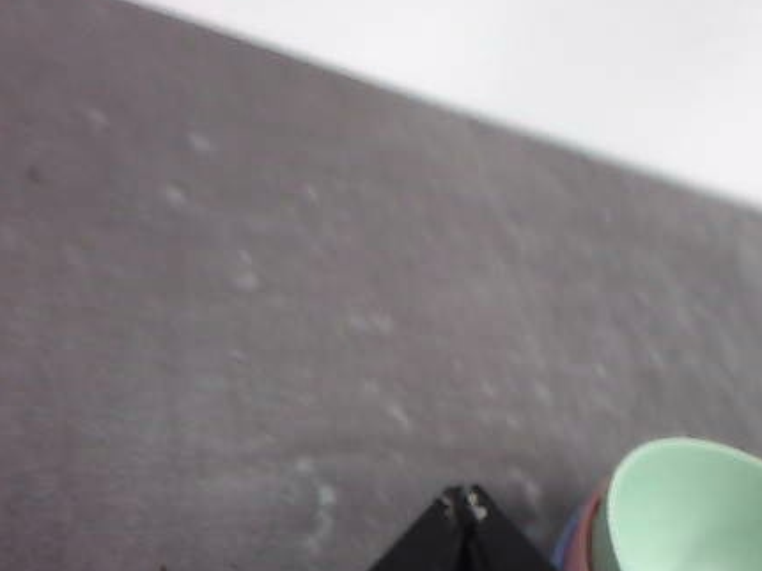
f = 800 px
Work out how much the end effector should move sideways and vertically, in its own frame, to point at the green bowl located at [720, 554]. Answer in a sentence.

You'd move 12.6cm right and 16.1cm down.

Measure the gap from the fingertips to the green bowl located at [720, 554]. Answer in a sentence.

The green bowl lies roughly 30.1cm from the fingertips.

